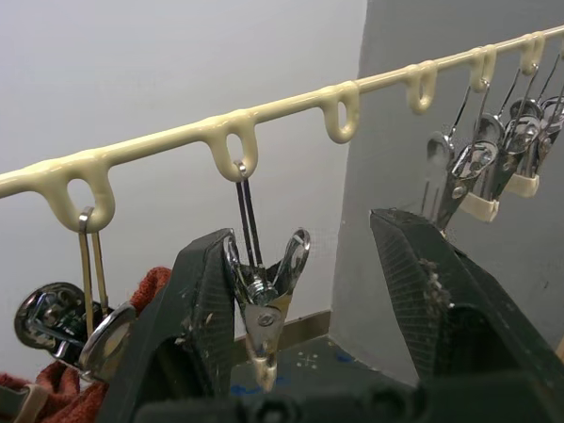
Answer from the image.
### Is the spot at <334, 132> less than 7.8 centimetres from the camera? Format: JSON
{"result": false}

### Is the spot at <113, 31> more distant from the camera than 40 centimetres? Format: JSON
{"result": true}

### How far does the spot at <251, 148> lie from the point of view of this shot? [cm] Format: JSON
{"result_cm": 11.3}

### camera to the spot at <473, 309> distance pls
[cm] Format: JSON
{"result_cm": 6.4}

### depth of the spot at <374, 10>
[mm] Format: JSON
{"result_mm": 821}

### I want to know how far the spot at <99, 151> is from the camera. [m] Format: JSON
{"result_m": 0.096}

